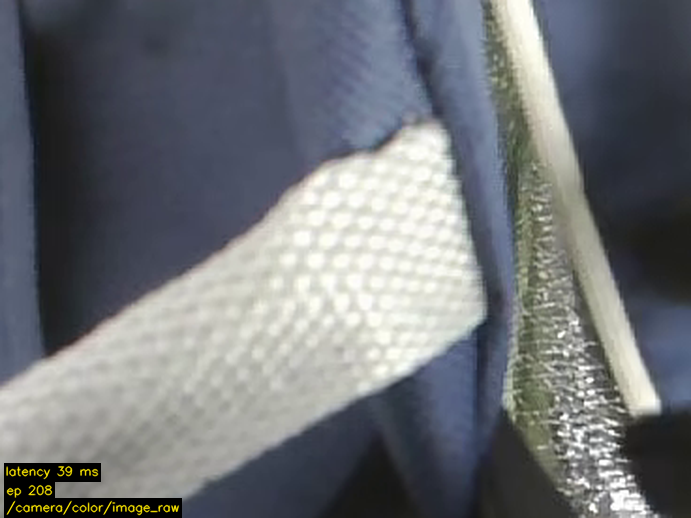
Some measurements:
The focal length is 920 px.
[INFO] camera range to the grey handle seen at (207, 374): 90 millimetres
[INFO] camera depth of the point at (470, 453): 98 millimetres
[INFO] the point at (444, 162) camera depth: 94 millimetres
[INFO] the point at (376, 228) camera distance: 91 millimetres
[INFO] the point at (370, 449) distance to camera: 103 millimetres
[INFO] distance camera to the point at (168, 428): 90 millimetres
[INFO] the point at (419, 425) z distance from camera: 96 millimetres
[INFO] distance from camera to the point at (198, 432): 91 millimetres
